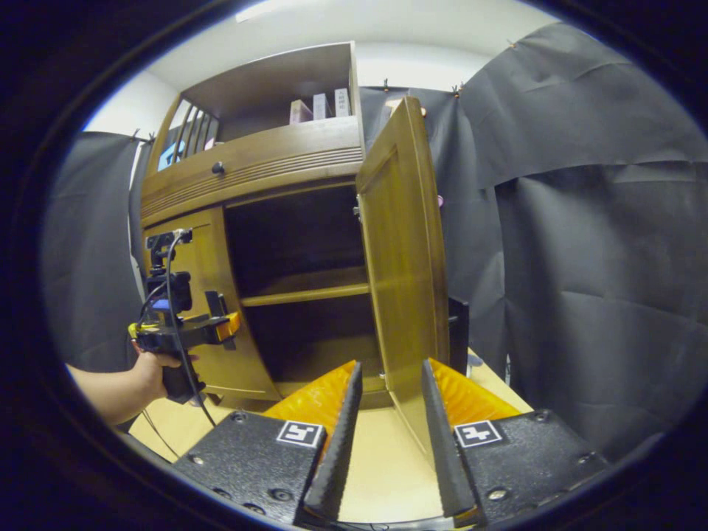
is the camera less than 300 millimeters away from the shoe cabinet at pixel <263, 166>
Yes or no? no
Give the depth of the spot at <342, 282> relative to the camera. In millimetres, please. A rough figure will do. 495 millimeters
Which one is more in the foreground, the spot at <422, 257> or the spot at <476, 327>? the spot at <422, 257>
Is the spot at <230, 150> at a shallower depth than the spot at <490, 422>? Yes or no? no
